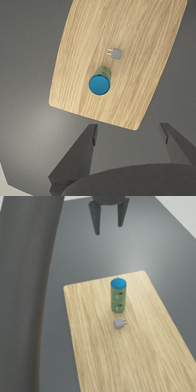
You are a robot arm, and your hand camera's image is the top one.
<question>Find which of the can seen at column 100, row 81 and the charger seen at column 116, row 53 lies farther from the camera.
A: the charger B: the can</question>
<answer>A</answer>
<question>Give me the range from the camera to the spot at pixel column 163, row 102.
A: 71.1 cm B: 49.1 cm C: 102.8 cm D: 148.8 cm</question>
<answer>B</answer>
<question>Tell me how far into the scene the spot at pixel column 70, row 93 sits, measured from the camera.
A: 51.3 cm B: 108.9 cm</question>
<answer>A</answer>
